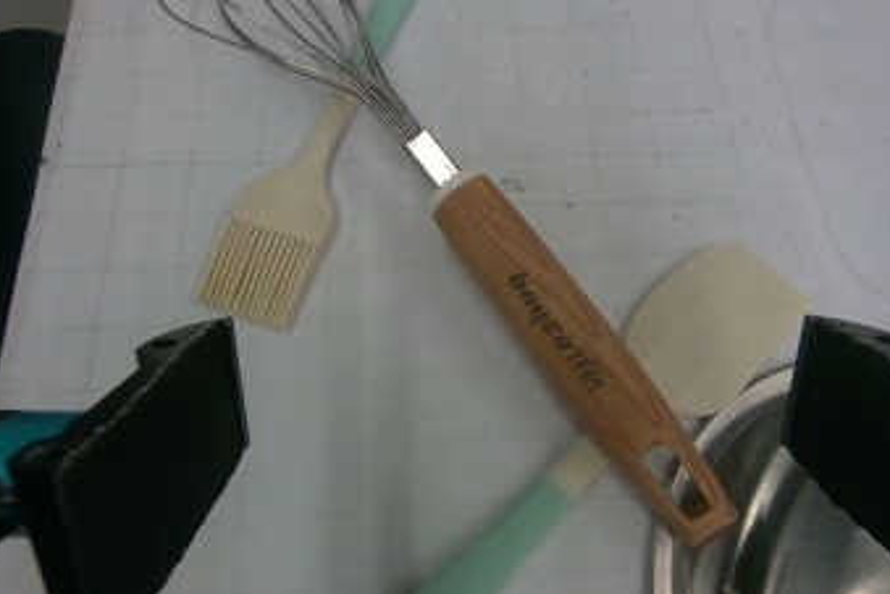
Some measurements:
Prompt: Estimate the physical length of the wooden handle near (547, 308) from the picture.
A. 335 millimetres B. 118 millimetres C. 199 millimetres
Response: B.

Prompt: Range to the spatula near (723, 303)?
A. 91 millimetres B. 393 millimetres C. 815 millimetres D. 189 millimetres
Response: D.

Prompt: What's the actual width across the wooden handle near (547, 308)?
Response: 21 millimetres.

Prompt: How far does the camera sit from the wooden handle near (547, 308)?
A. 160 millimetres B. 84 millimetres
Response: A.

